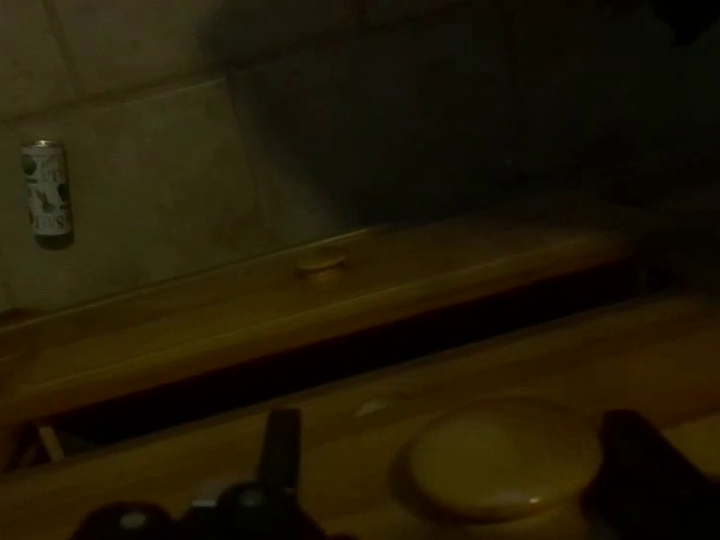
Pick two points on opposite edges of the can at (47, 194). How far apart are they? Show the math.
True span ≈ 10.5 cm
Edges: (41, 139), (53, 245)
Span in the image = √((53 - 41)² + (245 - 139)²) = 107 px
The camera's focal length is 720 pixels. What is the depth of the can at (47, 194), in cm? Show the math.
Distance = focal length × true span / span in the image = 720 × 10.5 / 107 = 70.7 cm
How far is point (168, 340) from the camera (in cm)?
55.4
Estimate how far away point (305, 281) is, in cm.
60.6
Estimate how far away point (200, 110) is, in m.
0.712
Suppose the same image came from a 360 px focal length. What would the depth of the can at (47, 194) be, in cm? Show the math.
Distance = focal length × true span / span in the image = 360 × 10.5 / 107 = 35.3 cm
